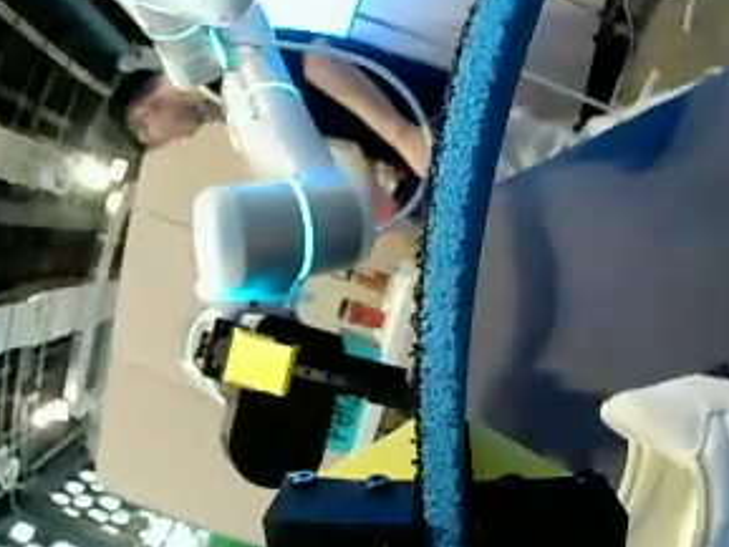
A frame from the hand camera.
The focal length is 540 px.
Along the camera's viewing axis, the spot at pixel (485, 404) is 2.2 feet out.
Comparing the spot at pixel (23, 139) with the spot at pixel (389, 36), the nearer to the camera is the spot at pixel (389, 36).
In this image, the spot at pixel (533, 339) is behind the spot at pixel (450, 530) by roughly 1.7 feet.
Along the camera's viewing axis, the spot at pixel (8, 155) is 14.9 feet out.
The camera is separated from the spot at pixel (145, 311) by 7.7 feet.
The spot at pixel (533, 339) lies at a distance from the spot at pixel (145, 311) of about 7.0 feet.
